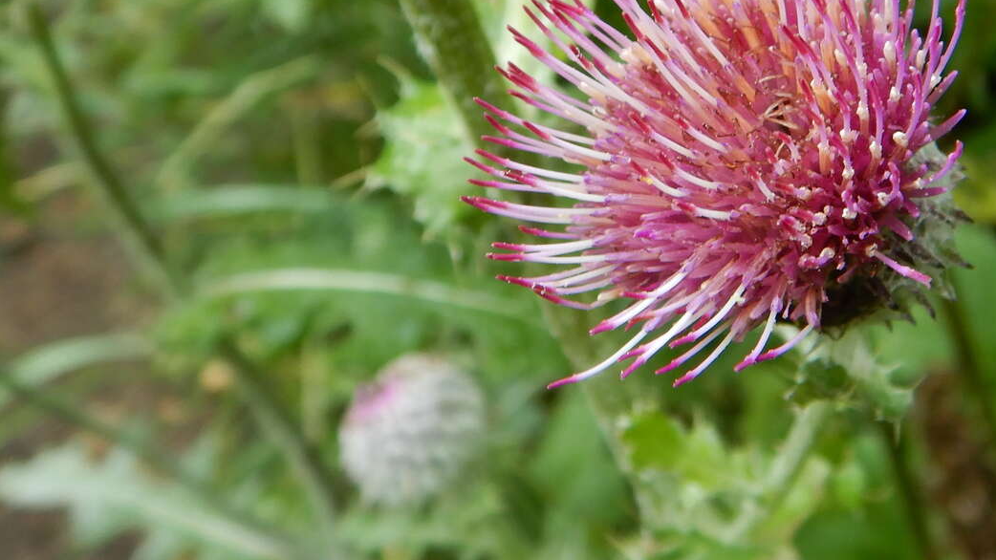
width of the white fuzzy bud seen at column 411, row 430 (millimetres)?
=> about 22 millimetres
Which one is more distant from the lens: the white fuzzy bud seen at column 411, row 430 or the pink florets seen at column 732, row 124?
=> the white fuzzy bud
